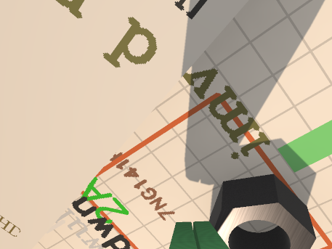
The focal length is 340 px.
depth reading for the spot at pixel 3,51: 3.3 inches
depth reading for the nut at 265,206: 4.3 inches
depth reading for the spot at pixel 181,163: 5.1 inches
depth reading for the spot at pixel 162,184: 5.3 inches
depth reading for the spot at pixel 140,27: 3.0 inches
depth reading for the spot at pixel 225,121: 4.6 inches
